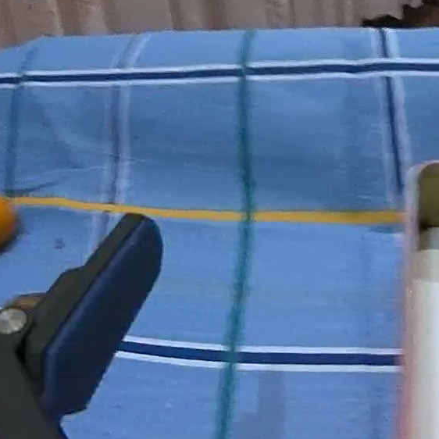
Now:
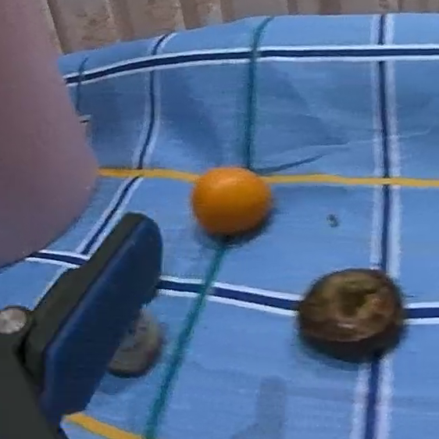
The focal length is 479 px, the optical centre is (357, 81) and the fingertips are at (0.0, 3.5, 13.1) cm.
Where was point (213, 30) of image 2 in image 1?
[5, 52]
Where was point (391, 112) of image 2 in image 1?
[124, 137]
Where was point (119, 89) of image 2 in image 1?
out of view
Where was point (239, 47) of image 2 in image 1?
[12, 71]
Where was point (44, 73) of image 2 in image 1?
out of view
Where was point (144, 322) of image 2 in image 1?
out of view
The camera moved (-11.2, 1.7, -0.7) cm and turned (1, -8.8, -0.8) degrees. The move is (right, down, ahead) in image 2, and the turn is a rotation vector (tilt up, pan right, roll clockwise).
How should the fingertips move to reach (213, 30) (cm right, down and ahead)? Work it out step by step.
Match in image 1: (5, 52)
Lens distortion: too large to triangulate
Depth by eye ≈ 32.2 cm
Right of the camera ≈ -10.0 cm
Down from the camera ≈ -3.6 cm
Offset = (right, down, depth) − fingertips = (-10.0, -3.6, 32.2) − (0.0, 3.5, 13.1) = (-10.0, -7.1, 19.1) cm
Between the fingers? no
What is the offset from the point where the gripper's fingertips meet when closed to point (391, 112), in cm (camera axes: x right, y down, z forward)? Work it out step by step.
Match in image 1: (124, 137)
Lens distortion: too large to triangulate
Depth by eye ≈ 26.8 cm
Right of the camera = (x − centre x) × depth / focal length = (391 − 357) × 26.8 / 479 = 1.9 cm
Down from the camera = (y − centre y) × depth / focal length = (112 − 81) × 26.8 / 479 = 1.7 cm
Offset = (right, down, depth) − fingertips = (1.9, 1.7, 26.8) − (0.0, 3.5, 13.1) = (1.9, -1.8, 13.7) cm
Between the fingers? no
